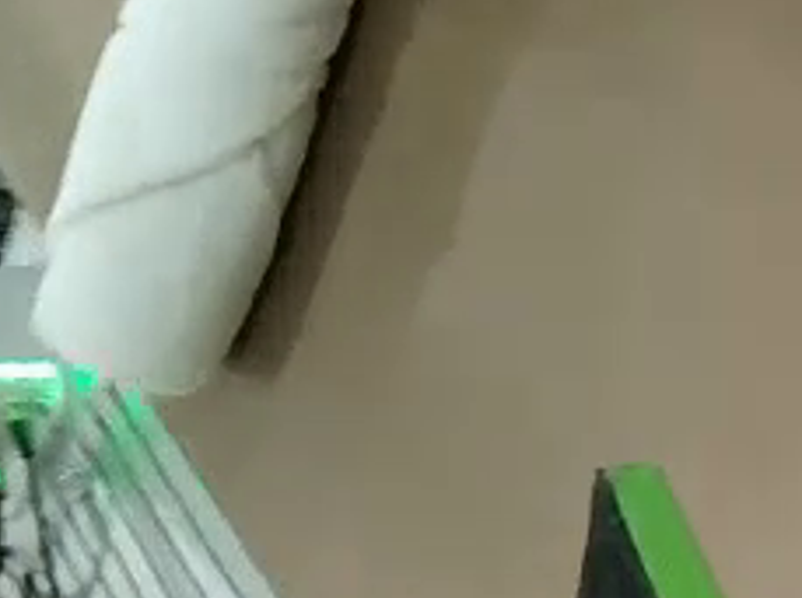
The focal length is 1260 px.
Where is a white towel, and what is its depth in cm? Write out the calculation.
Location: (194, 134)
Edges: (96, 78), (306, 147)
Span in the image = √((306 - 96)² + (147 - 78)²) = 221 px
Physical span ≈ 8.3 cm
Distance from the camera = focal length · physical span / span in the image = 1260 · 8.3 / 221 = 47.3 cm
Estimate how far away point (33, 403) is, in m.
0.980
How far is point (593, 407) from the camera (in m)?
0.344
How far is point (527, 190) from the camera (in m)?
0.383
